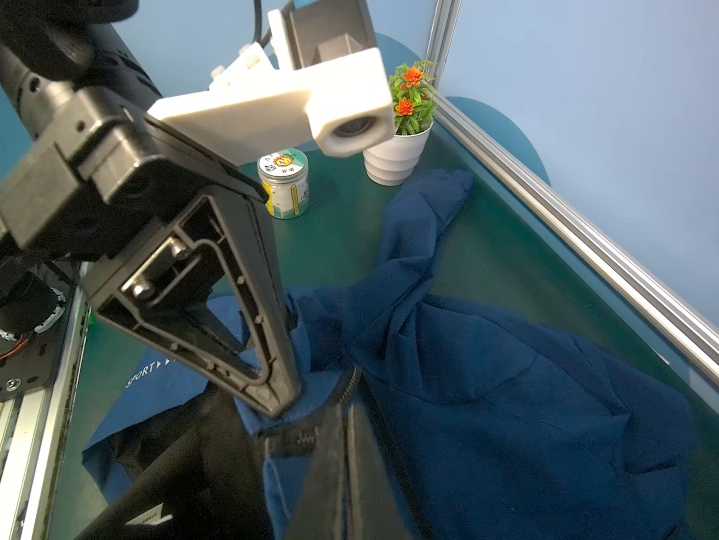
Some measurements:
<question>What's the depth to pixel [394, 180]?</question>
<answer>58.4cm</answer>
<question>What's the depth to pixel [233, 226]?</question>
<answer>10.4cm</answer>
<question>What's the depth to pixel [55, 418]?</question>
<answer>32.0cm</answer>
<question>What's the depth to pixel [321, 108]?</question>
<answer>10.5cm</answer>
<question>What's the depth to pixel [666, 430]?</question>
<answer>30.7cm</answer>
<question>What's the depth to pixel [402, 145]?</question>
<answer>51.4cm</answer>
